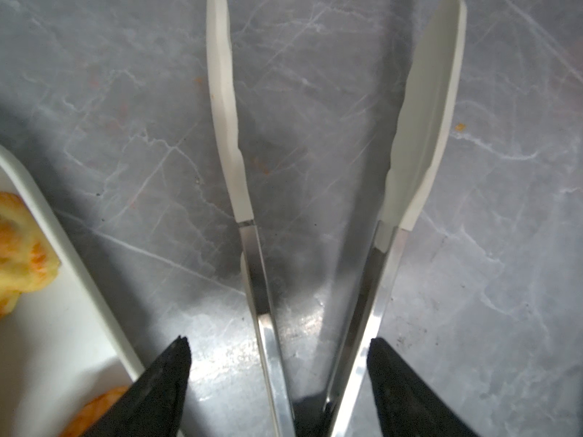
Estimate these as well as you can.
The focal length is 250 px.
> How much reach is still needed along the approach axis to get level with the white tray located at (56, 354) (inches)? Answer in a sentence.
The approach depth from the fingertips to the white tray located at (56, 354) is about 0.3 in.
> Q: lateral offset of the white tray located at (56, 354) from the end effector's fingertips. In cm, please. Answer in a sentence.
Measured left/right from the fingertips, the white tray located at (56, 354) sits 9.6 cm to the left.
